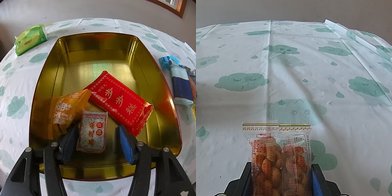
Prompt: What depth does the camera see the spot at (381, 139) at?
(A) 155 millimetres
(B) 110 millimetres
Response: A

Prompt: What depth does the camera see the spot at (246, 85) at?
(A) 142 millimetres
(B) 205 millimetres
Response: B

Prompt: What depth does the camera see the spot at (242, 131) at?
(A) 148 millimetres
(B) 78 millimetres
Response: A

